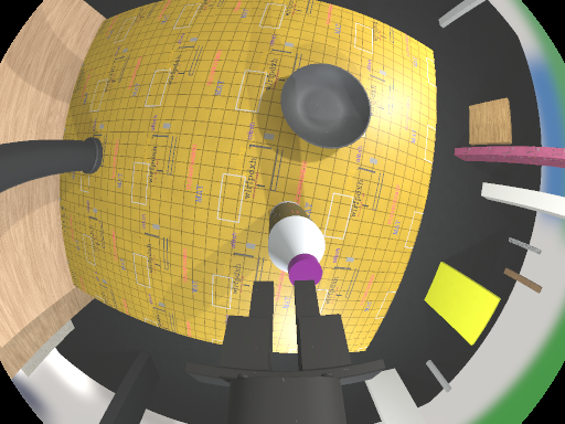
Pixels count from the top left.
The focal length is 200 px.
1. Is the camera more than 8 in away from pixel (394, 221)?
Yes.
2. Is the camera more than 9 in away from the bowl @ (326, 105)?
Yes.
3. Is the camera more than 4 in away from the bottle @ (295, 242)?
Yes.
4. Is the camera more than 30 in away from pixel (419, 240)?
Yes.
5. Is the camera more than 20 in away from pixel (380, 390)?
Yes.
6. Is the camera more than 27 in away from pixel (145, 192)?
No.
